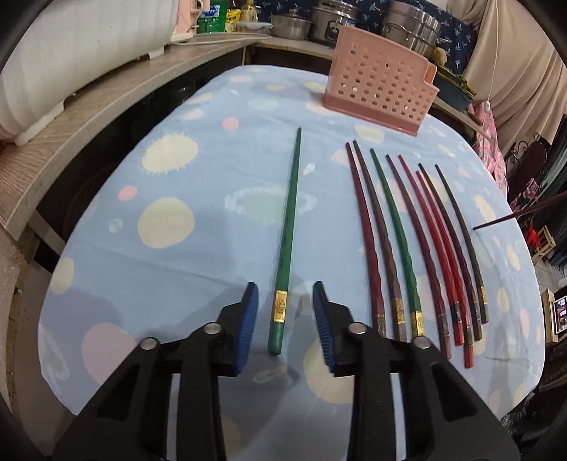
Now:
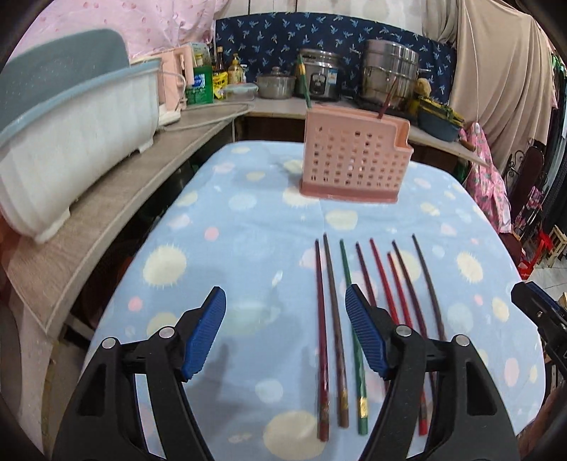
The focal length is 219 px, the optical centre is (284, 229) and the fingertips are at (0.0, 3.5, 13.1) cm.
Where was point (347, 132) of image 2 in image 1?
[381, 54]
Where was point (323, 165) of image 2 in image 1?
[353, 81]
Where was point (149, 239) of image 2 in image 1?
[153, 131]
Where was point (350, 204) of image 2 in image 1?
[374, 124]
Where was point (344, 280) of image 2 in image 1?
[380, 183]
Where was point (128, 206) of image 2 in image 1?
[136, 88]
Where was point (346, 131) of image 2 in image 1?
[381, 53]
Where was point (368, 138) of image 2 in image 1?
[400, 65]
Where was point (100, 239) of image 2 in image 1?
[98, 114]
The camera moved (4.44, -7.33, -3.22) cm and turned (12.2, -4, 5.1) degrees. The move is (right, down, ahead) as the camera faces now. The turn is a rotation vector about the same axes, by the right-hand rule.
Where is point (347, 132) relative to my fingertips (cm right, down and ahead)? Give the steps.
In image 1: (381, 54)
Lens distortion: too large to triangulate
Depth ≈ 28.6 cm
Right of the camera ≈ 9.1 cm
Down from the camera ≈ -14.1 cm
Offset = (right, down, depth) − fingertips = (9.1, -14.1, 28.6) − (0.0, 3.5, 13.1) = (9.1, -17.6, 15.5) cm
Between the fingers? no
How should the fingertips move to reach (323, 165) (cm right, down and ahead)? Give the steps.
In image 1: (353, 81)
Lens distortion: too large to triangulate
Depth ≈ 32.7 cm
Right of the camera ≈ 6.1 cm
Down from the camera ≈ -10.1 cm
Offset = (right, down, depth) − fingertips = (6.1, -10.1, 32.7) − (0.0, 3.5, 13.1) = (6.1, -13.6, 19.6) cm
Between the fingers? no
